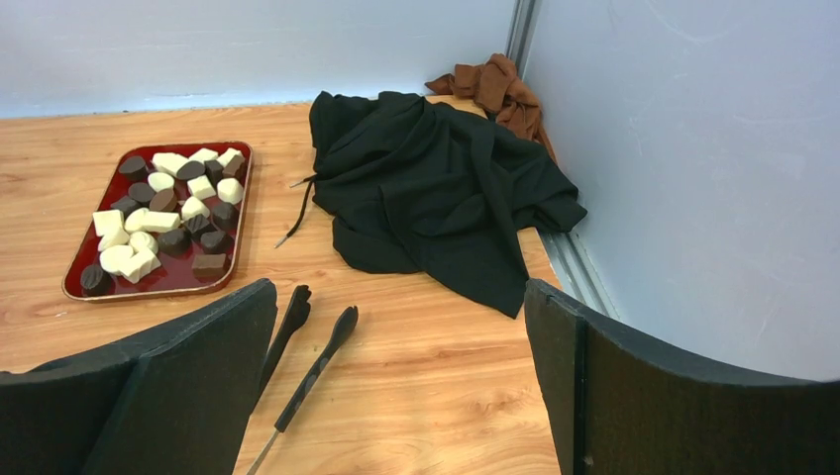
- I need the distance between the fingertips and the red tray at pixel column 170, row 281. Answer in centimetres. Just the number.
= 39.6
